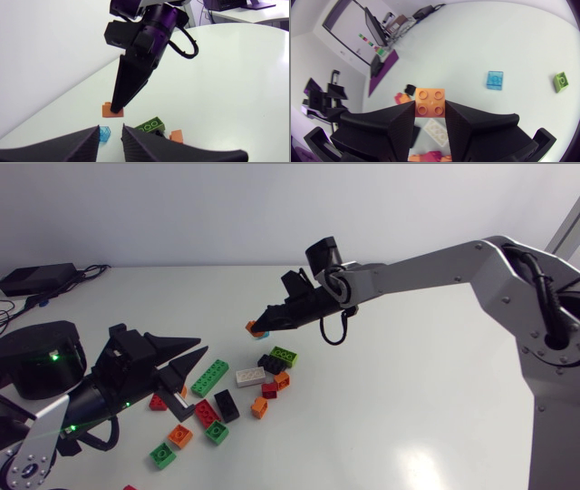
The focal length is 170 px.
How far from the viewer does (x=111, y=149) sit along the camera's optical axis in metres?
0.336

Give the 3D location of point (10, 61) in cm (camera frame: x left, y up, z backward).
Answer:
(50.3, 8.1, -49.6)

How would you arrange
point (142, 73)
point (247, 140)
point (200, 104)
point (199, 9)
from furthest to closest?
1. point (199, 9)
2. point (200, 104)
3. point (247, 140)
4. point (142, 73)

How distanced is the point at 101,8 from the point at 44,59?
1.281 ft

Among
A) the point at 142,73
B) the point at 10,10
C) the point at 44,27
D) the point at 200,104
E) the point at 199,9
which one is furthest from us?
the point at 199,9

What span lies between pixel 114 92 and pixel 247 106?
292mm

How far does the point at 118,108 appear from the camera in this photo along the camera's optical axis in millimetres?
236

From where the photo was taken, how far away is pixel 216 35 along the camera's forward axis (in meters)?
0.761

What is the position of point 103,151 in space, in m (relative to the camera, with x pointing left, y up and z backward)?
(0.084, -0.152, -0.334)

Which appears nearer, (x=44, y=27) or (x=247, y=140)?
(x=247, y=140)

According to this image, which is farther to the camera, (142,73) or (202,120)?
(202,120)

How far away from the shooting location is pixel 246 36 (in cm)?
65.5

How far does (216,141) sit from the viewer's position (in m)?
0.280

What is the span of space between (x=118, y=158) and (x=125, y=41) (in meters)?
0.221

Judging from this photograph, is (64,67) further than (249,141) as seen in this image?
Yes

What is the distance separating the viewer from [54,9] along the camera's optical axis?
60.9cm

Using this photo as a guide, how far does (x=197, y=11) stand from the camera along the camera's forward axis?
4.840ft

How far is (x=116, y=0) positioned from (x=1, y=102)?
23.04 inches

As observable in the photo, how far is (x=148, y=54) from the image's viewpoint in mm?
229

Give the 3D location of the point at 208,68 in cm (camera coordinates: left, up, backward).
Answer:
(-20.9, 3.9, -51.6)

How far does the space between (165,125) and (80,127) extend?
0.766 ft

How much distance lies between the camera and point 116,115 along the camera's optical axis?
239mm

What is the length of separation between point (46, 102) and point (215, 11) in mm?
1404
